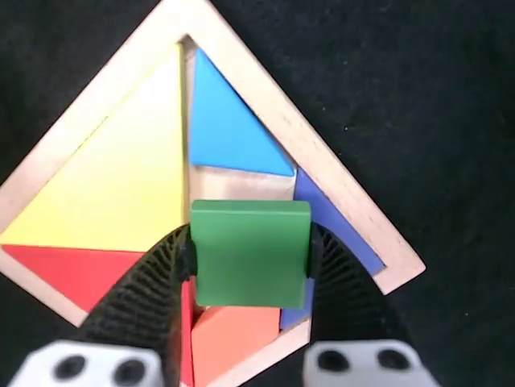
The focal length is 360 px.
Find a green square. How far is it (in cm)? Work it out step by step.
Position in the image: (250, 252)
Edge pixels: (195, 254), (309, 254)
Apparent size = 309 − 195 = 114 px
True size ≈ 3.7 cm
Depth = focal length × true size ÷ apparent size = 360 × 3.7 ÷ 114 = 11.7 cm
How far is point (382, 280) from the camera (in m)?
0.134
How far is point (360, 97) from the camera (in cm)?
11.5
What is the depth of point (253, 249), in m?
0.116
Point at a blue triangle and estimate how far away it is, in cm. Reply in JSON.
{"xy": [229, 121], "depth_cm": 11.4}
